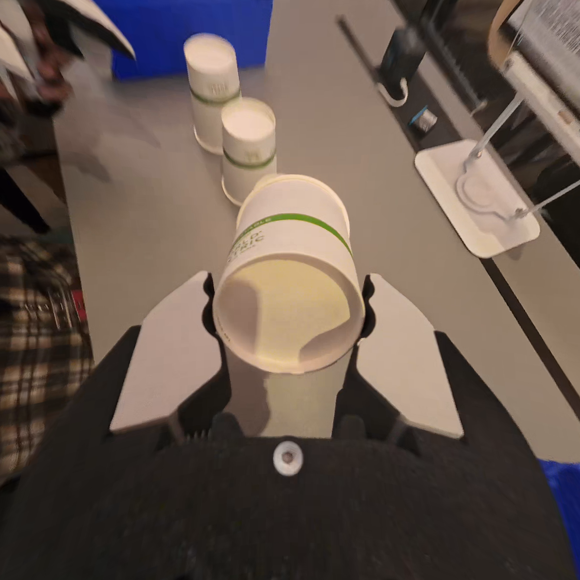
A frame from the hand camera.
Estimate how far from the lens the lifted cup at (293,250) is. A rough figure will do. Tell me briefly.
The lifted cup at (293,250) appears at a camera distance of 8 cm.
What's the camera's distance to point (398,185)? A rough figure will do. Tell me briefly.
Point (398,185) has a depth from the camera of 43 cm.
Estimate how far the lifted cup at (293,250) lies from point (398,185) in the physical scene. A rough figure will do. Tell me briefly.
Going straight from point (398,185) to the lifted cup at (293,250) covers 43 cm.
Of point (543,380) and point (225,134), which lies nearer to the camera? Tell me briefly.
For point (543,380) versus point (225,134), closer to the camera is point (225,134).
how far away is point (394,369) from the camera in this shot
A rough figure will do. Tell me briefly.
Looking through the camera, point (394,369) is about 7 cm away.
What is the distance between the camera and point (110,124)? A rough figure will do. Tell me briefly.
Relative to the camera, point (110,124) sits at a depth of 39 cm.
